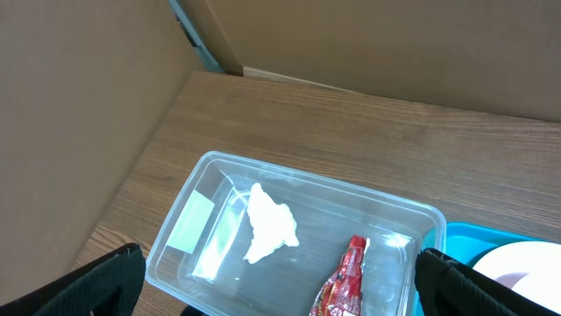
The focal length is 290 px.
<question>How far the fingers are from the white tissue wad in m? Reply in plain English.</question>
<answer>Right now, the white tissue wad is 0.302m from the gripper tips.</answer>
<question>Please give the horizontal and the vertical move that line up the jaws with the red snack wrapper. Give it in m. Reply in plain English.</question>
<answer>You point straight at the red snack wrapper after moving 0.069m to the right and 0.235m down.</answer>
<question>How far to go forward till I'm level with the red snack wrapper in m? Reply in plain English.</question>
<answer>To be level with the red snack wrapper, the gripper must still advance 0.162m.</answer>
